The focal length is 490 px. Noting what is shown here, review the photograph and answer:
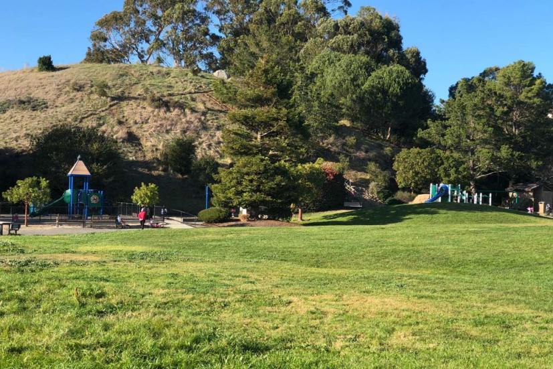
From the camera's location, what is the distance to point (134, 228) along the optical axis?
1299 inches

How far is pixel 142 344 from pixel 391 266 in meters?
13.2

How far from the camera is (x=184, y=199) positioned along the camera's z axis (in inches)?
2143

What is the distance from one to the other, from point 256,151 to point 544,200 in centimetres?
4255

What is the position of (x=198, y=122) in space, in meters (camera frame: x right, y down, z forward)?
(-11.13, -8.75, 70.38)

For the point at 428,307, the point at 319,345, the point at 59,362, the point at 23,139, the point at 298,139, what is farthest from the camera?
the point at 23,139

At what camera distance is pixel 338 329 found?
744 cm

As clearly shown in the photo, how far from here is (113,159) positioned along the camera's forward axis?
51531mm

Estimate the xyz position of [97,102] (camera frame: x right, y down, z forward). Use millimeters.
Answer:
(-25854, -11910, 71625)

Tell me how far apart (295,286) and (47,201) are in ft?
101

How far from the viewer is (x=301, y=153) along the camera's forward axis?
1799 inches

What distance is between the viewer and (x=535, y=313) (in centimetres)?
962

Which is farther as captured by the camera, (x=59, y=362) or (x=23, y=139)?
(x=23, y=139)

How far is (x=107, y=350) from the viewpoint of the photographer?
5.56 meters

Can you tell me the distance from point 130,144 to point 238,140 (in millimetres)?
27183

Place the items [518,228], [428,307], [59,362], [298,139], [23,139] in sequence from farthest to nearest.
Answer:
[23,139] → [298,139] → [518,228] → [428,307] → [59,362]

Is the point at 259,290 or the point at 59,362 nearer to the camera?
the point at 59,362

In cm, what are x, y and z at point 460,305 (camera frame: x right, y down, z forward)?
(371, 245, 999)

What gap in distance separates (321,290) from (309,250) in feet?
31.0

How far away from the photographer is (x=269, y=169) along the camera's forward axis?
3781cm

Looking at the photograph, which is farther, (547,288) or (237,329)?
(547,288)

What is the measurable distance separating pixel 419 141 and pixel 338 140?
11970mm

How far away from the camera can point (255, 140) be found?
140 ft
